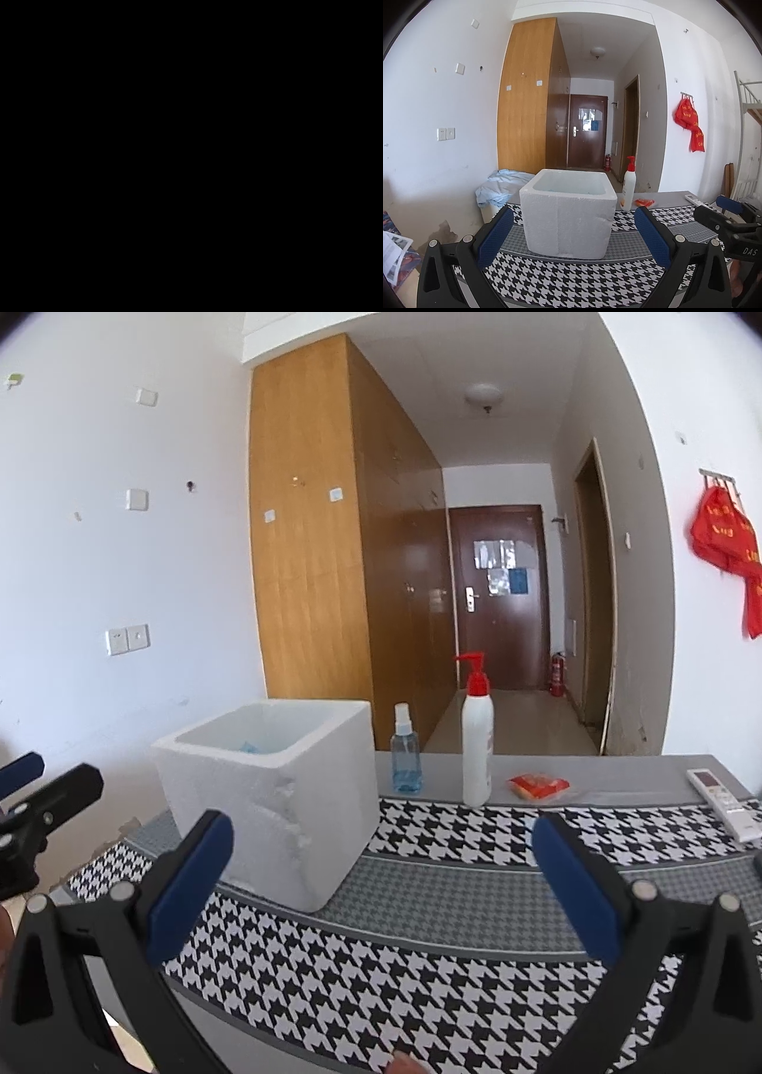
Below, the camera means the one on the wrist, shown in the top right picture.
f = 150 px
**Question:** How far does the point at (477, 151) sit from the white foam box at (567, 213), in mm?
**Answer:** 1278 mm.

**Question:** Check which of the point at (592, 75) and the white foam box at (567, 213) is farther from the camera.
**Answer:** The point at (592, 75).

**Question:** Which object, the houndstooth worktop at (572, 279) or the point at (485, 179), has more distance to the camera?
**Answer:** The point at (485, 179).

